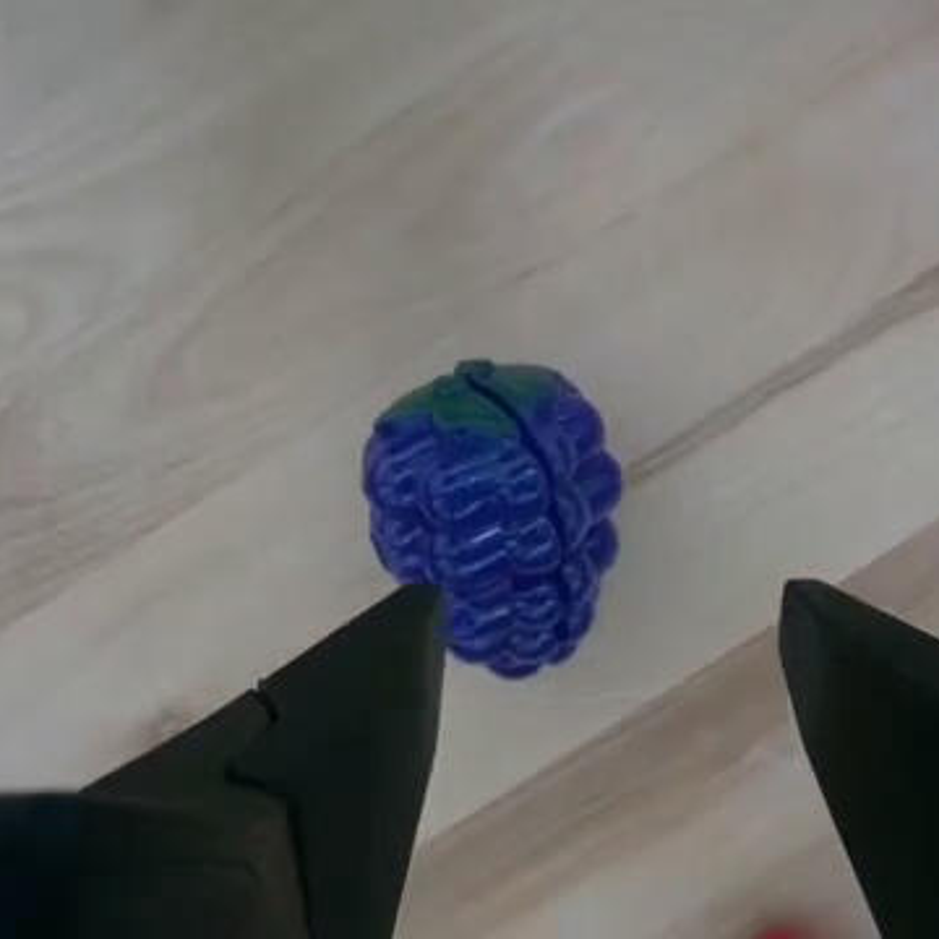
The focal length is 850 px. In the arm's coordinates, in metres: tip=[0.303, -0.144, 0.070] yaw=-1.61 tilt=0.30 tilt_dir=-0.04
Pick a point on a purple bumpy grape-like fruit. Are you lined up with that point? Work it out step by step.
Purple bumpy grape-like fruit: pixel (494, 481)
Going straight down, the gripper lands at: (599, 565)
Offset right in the image ~ -0.019 m
Offset up in the image ~ 0.016 m
Image right, in the arm's axes = (cos(yaw), sin(yaw)) = (cos(-1.61), sin(-1.61)) = (-0.039, -0.999)
Image up, in the arm's axes = (-sin(yaw), cos(yaw)) = (0.999, -0.039)
Move = offset right * image right + offset up * image up = -0.019 * (-0.039, -0.999) + 0.016 * (0.999, -0.039) = (0.017, 0.018) m
New position = tip + move = (0.303, -0.144) + (0.017, 0.018) = (0.320, -0.126) m
Distance to move = sqrt(0.017**2 + 0.018**2) = 0.025 m
Lined up (within 0.02 m)? 0.025 >= 0.02, so no
